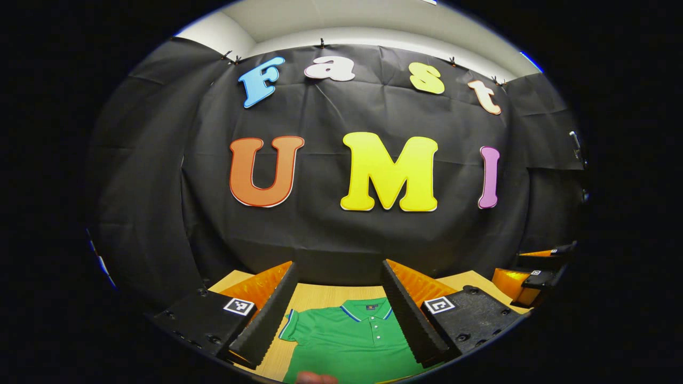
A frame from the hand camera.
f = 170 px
### Compare the depth of the surface at (346, 155) and the surface at (251, 293). Which is farther?
Of the surface at (346, 155) and the surface at (251, 293), the one farther from the camera is the surface at (346, 155).

### Depth estimate for the surface at (354, 215), please. (in centimetres) Roughly is fine.
From the viewpoint of this photo, the surface at (354, 215) is 55 cm away.

### How far is the surface at (251, 293) to the surface at (354, 215) (centimetres)? Roughly is fine.
The direct distance between the surface at (251, 293) and the surface at (354, 215) works out to 47 cm.

